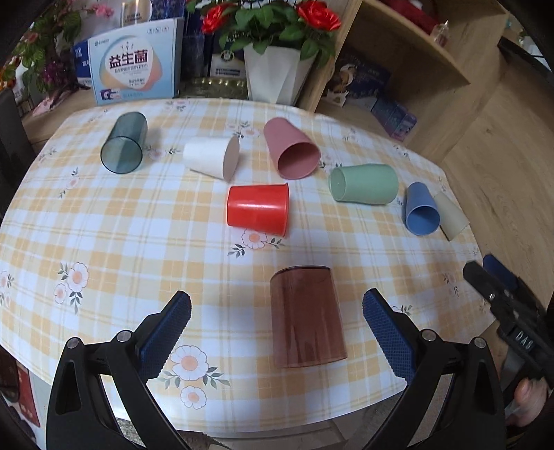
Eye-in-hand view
Query: Which way, left or right, should the white cup at x=211, y=158 be dragged across the image to reach the beige cup at x=450, y=216?
Result: right
Query: hey, quick one: if someone slid the red cup at x=258, y=209 over to the beige cup at x=450, y=216, would it be getting closer to the camera or farther from it?
Result: farther
Query: Hey, the place where the green cup at x=364, y=182 is: how would the beige cup at x=450, y=216 have to move to get there, in the camera's left/right, up/down and forward/back? Roughly is fine.
Result: 253mm to the left, 41mm up and 57mm back
Query: Is the red cup at x=258, y=209 on the right-hand or left-hand side of the green cup at x=364, y=182 in this picture?
Result: left
Query: Check this for me: is the red cup at x=258, y=209 narrower than 140mm? (Y/N)
Result: Y
Query: Depth check: is the beige cup at x=450, y=216 closer to or farther from the camera than the dark teal cup at x=124, y=143 is? Answer closer or farther.
Result: farther
Query: Which direction on screen, down or up, brings the dark teal cup at x=124, y=143 to the beige cup at x=450, y=216?
Result: down
